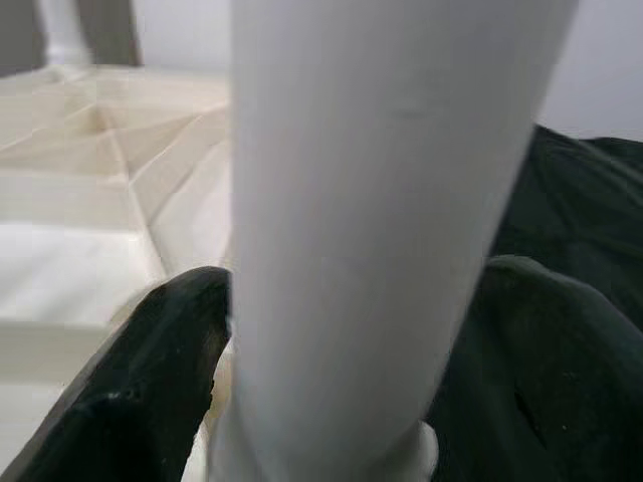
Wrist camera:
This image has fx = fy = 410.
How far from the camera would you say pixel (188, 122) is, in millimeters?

Roughly 380 mm

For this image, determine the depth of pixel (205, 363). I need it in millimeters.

Roughly 72 mm

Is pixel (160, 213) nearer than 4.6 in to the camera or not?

No

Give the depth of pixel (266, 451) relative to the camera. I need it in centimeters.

Roughly 6.7 cm

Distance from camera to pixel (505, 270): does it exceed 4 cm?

Yes

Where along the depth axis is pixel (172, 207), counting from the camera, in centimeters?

Roughly 26.9 cm

